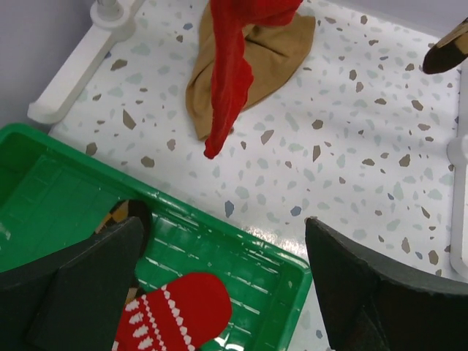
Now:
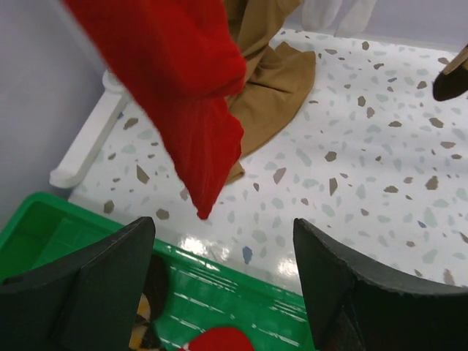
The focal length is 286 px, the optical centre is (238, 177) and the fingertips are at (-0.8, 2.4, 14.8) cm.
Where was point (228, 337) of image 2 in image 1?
[204, 282]
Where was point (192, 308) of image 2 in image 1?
[171, 253]
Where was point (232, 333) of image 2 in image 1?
[209, 278]
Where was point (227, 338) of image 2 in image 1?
[204, 283]
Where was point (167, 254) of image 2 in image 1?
[153, 198]
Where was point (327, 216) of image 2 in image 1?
[308, 180]
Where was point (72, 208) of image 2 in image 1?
[52, 142]
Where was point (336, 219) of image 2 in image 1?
[315, 183]
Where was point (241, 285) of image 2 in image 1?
[222, 236]
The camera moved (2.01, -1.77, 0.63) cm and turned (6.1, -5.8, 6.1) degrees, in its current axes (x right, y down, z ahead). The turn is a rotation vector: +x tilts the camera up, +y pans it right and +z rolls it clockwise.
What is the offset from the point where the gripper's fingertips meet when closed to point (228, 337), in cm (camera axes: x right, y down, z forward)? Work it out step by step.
In image 1: (204, 282)
Lens distortion: small
Without the rotation = (204, 282) rotated by (-6.1, 5.8, -6.1) degrees = (246, 319)
Disparity in x = 246 - 228 = 18 px
Pixels from centre = 246 - 238 = 8 px
Depth = (focal length × move right - pixels from centre × move ahead) / disparity = (286 × 2.01 - 8 × 0.63) / 18 = (574.86 - 5.04) / 18 = 569.82 / 18 = 31.7 cm
Right of the camera ≈ -1.1 cm
Down from the camera ≈ 17.9 cm
Offset = (right, down, depth) - fingertips = (-1.1, 17.9, 31.7) - (-0.8, 2.4, 14.8) = (-0.3, 15.5, 16.9) cm
Is that point where the fingertips would close? no
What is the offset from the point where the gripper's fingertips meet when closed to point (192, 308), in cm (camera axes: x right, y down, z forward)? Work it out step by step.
In image 1: (171, 253)
Lens distortion: small
Without the rotation = (171, 253) rotated by (-6.1, 5.8, -6.1) degrees = (209, 290)
Disparity in y = 290 - 308 = -18 px
Pixels from centre = 290 - 177 = 113 px
Depth = (focal length × move down - pixels from centre × move ahead) / disparity = (286 × (-1.77) - 113 × 0.63) / (-18) = (-506.22 - 71.19) / (-18) = -577.41 / (-18) = 32.1 cm
Right of the camera = (x - centre x) × depth / focal length = (192 - 238) × 32.1 / 286 = -5.2 cm
Down from the camera = (y - centre y) × depth / focal length = (308 - 177) × 32.1 / 286 = 14.7 cm
Offset = (right, down, depth) - fingertips = (-5.2, 14.7, 32.1) - (-0.8, 2.4, 14.8) = (-4.4, 12.3, 17.3) cm
Is that point where the fingertips would close? no
